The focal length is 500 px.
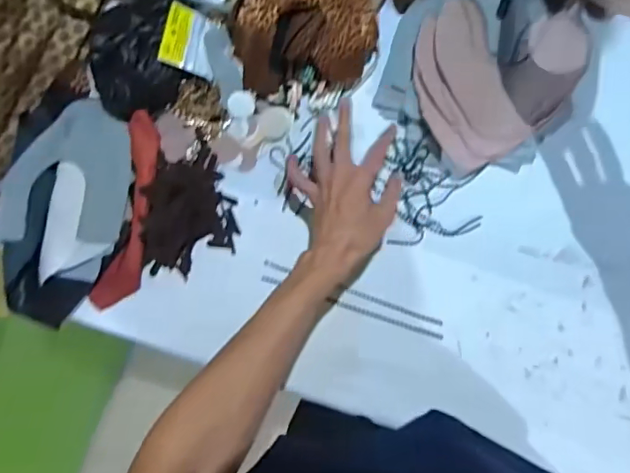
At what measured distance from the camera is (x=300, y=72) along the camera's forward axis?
0.62m

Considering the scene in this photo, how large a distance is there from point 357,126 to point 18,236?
45.3 centimetres

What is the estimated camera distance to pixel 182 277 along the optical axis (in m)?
0.68

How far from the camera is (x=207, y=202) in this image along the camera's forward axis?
2.184 feet

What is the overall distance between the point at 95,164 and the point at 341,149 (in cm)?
33.9

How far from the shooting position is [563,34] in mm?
572

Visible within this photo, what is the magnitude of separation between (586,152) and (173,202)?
53.2cm

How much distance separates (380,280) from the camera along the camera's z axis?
642 mm

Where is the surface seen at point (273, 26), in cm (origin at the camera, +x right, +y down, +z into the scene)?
(-5.0, -25.5, 58.4)

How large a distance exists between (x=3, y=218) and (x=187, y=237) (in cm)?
23.6

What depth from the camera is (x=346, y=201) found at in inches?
20.96

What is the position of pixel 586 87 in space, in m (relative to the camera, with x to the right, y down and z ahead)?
(0.346, -0.191, 0.613)

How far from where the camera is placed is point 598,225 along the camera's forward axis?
0.63 metres

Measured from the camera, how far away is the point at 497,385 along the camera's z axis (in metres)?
0.63

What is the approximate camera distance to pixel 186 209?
0.67m

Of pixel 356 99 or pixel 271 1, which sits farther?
pixel 356 99

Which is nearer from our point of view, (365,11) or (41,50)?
(365,11)

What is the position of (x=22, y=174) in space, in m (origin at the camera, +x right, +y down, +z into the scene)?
(-0.376, -0.082, 0.648)

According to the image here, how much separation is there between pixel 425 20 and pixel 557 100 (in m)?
0.18

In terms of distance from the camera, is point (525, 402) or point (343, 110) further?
point (525, 402)

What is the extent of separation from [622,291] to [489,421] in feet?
0.75
